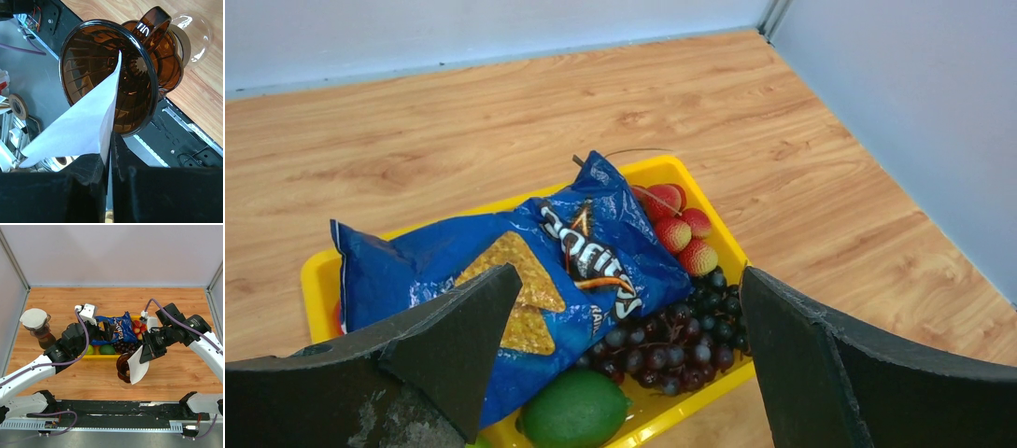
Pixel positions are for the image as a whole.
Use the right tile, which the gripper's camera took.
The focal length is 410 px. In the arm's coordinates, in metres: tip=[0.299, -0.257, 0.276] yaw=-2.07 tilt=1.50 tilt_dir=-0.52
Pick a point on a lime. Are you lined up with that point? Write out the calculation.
Lime: pixel (575, 411)
Going straight down, the gripper lands at: (573, 394)
Error right in the picture ≈ 0.003 m
Error up in the picture ≈ -0.011 m
Picture right, in the arm's axes = (cos(yaw), sin(yaw)) = (cos(-2.07), sin(-2.07)) = (-0.479, -0.878)
Picture up, in the arm's axes = (-sin(yaw), cos(yaw)) = (0.878, -0.479)
Move = error right × picture right + error up × picture up = 0.003 × (-0.479, -0.878) + (-0.011) × (0.878, -0.479) = (-0.011, 0.003) m
Goal = tip + move = (0.299, -0.257) + (-0.011, 0.003) = (0.288, -0.254) m
Length of the move = √((-0.011)² + 0.003²) = 0.011 m
Lined up (within 0.02 m)? 0.011 < 0.02, so yes
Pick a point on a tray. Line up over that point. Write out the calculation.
Tray: pixel (312, 281)
Going straight down, the gripper lands at: (573, 394)
Error right in the picture ≈ -0.211 m
Error up in the picture ≈ 0.073 m
Picture right, in the arm's axes = (cos(yaw), sin(yaw)) = (cos(-2.07), sin(-2.07)) = (-0.479, -0.878)
Picture up, in the arm's axes = (-sin(yaw), cos(yaw)) = (0.878, -0.479)
Move = error right × picture right + error up × picture up = -0.211 × (-0.479, -0.878) + 0.073 × (0.878, -0.479) = (0.165, 0.150) m
Goal = tip + move = (0.299, -0.257) + (0.165, 0.150) = (0.464, -0.107) m
Length of the move = √(0.165² + 0.150²) = 0.223 m
Lined up already (within 0.02 m)? 0.223 ≥ 0.02, so no
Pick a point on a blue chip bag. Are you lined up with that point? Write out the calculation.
Blue chip bag: pixel (538, 266)
Going straight down, the gripper lands at: (573, 394)
Error right in the picture ≈ -0.037 m
Error up in the picture ≈ 0.079 m
Picture right, in the arm's axes = (cos(yaw), sin(yaw)) = (cos(-2.07), sin(-2.07)) = (-0.479, -0.878)
Picture up, in the arm's axes = (-sin(yaw), cos(yaw)) = (0.878, -0.479)
Move = error right × picture right + error up × picture up = -0.037 × (-0.479, -0.878) + 0.079 × (0.878, -0.479) = (0.087, -0.005) m
Goal = tip + move = (0.299, -0.257) + (0.087, -0.005) = (0.386, -0.262) m
Length of the move = √(0.087² + (-0.005)²) = 0.087 m
Lined up (within 0.02 m)? 0.087 ≥ 0.02, so no
